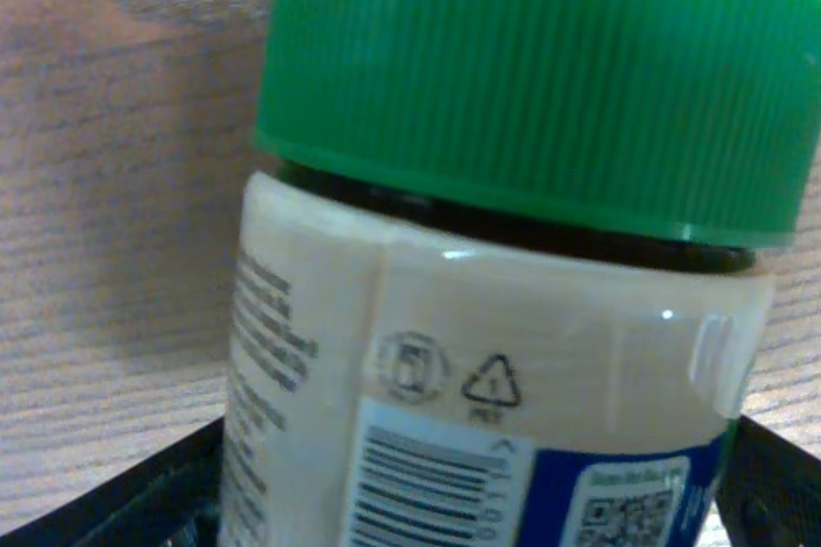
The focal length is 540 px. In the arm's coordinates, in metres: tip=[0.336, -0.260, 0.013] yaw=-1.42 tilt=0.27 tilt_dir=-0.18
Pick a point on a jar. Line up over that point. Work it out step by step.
Jar: at (493, 372)
Going straight down, the gripper lands at: (468, 391)
Offset right in the image ≈ -0.002 m
Offset up in the image ≈ 0.030 m
Image right, in the arm's axes = (cos(yaw), sin(yaw)) = (cos(-1.42), sin(-1.42)) = (0.150, -0.989)
Image up, in the arm's axes = (-sin(yaw), cos(yaw)) = (0.989, 0.150)
Move = offset right × image right + offset up × image up = -0.002 × (0.150, -0.989) + 0.030 × (0.989, 0.150) = (0.029, 0.006) m
New position = tip + move = (0.336, -0.260) + (0.029, 0.006) = (0.365, -0.254) m
Distance to move = √(0.029² + 0.006²) = 0.030 m
Lined up before the move (within 0.02 m)? 0.030 ≥ 0.02, so no
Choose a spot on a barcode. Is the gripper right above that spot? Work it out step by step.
Barcode: at (429, 485)
Going straight down, the gripper lands at: (468, 391)
Offset right in the image ≈ -0.008 m
Offset up in the image ≈ 0.017 m (measured in the arm's xy plane; from this camera angle, the point appears below the landing spot)
Image right, in the arm's axes = (cos(yaw), sin(yaw)) = (cos(-1.42), sin(-1.42)) = (0.150, -0.989)
Image up, in the arm's axes = (-sin(yaw), cos(yaw)) = (0.989, 0.150)
Move = offset right × image right + offset up × image up = -0.008 × (0.150, -0.989) + 0.017 × (0.989, 0.150) = (0.016, 0.010) m
New position = tip + move = (0.336, -0.260) + (0.016, 0.010) = (0.352, -0.250) m
Distance to move = √(0.016² + 0.010²) = 0.019 m
Lined up (within 0.02 m)? 0.019 < 0.02, so yes
